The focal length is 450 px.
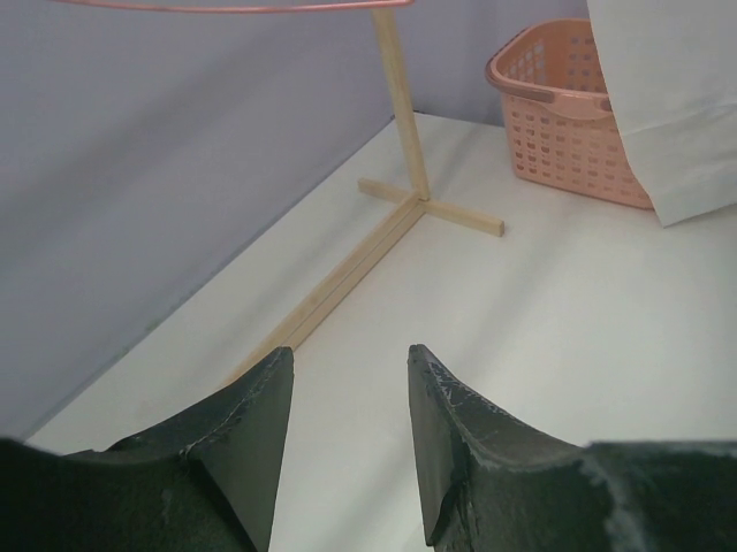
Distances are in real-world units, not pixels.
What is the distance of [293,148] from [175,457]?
799mm

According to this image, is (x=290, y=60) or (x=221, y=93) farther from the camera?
(x=290, y=60)

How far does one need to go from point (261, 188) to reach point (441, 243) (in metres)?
0.34

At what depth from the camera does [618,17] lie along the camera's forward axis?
1.389ft

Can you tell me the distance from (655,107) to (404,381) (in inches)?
15.64

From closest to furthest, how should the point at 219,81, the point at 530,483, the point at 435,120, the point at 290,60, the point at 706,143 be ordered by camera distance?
the point at 530,483
the point at 706,143
the point at 219,81
the point at 290,60
the point at 435,120

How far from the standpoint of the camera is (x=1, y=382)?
1.922 ft

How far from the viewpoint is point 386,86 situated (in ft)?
3.04

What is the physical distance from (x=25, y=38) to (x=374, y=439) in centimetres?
58.3

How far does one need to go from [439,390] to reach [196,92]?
2.233 feet

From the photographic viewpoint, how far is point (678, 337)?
0.46 m

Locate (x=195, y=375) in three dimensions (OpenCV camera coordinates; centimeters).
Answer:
(-23.9, 12.7, 59.4)

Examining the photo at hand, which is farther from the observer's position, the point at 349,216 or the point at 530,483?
the point at 349,216

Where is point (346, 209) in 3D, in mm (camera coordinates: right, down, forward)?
(-48, -118, 756)

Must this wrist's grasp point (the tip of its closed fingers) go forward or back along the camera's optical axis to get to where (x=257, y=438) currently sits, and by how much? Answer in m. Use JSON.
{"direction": "back", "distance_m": 0.047}

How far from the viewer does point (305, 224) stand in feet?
2.48

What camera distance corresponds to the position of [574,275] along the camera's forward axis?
547 mm

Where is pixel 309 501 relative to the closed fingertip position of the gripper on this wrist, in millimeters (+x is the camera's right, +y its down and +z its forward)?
(-57, 197, 297)

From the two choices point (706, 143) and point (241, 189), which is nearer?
point (706, 143)

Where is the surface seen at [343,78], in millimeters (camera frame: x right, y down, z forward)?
(-58, -379, 840)

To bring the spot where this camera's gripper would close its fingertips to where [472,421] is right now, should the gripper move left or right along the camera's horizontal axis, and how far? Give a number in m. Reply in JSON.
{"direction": "right", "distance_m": 0.026}

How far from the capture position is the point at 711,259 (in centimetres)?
51.6

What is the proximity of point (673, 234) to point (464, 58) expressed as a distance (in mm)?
488

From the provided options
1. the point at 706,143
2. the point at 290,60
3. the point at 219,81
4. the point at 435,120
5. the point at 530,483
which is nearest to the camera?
the point at 530,483

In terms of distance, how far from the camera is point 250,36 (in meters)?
0.68

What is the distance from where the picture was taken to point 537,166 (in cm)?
64.9

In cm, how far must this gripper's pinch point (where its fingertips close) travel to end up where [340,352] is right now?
41.8
